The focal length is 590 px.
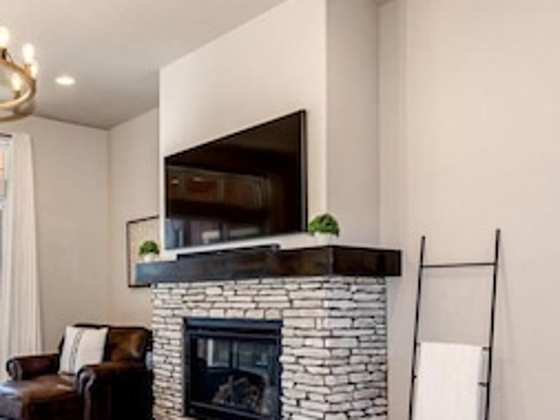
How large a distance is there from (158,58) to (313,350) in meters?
2.84

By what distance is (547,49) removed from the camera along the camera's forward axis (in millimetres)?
3971

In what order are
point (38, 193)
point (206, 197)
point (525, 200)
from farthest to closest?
point (38, 193) → point (206, 197) → point (525, 200)

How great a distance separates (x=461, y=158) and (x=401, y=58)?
33.2 inches

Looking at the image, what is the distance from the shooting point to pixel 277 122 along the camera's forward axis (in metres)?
4.33

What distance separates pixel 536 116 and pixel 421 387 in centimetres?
167

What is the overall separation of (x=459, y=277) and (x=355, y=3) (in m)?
1.95

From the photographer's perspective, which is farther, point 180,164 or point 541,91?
point 180,164

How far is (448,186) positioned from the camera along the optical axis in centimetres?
421

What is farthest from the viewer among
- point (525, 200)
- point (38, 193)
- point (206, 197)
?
point (38, 193)

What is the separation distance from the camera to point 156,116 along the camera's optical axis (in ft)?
20.9

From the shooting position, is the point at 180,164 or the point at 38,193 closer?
the point at 180,164

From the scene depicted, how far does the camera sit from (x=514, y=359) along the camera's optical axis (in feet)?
12.4

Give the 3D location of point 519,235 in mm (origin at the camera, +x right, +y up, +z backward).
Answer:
(1275, -192, -3887)

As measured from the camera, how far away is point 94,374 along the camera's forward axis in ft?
15.3

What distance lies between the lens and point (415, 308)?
4212 mm

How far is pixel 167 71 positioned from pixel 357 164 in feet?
6.62

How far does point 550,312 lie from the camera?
3.71m

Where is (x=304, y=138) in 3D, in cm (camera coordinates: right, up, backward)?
(10, 44, -421)

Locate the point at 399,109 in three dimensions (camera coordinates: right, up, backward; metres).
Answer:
(0.71, 0.63, -4.49)

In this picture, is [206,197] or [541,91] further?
[206,197]

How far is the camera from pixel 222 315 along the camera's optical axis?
458cm

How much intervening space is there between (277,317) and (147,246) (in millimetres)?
1588
